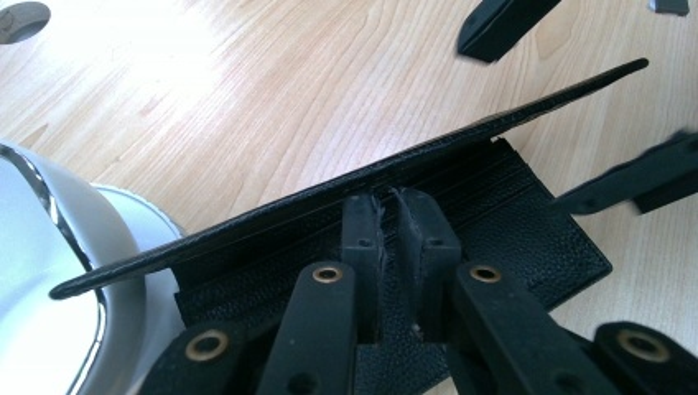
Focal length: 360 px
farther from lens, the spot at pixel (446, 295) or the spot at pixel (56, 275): the spot at pixel (56, 275)
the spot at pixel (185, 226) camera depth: 198 mm
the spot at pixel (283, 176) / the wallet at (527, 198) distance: 132 mm
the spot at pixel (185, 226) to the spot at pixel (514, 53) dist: 239 mm
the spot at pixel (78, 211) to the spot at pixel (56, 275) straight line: 83 mm
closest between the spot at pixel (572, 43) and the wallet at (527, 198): the wallet at (527, 198)
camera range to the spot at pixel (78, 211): 111 mm
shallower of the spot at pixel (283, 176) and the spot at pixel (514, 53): the spot at pixel (283, 176)
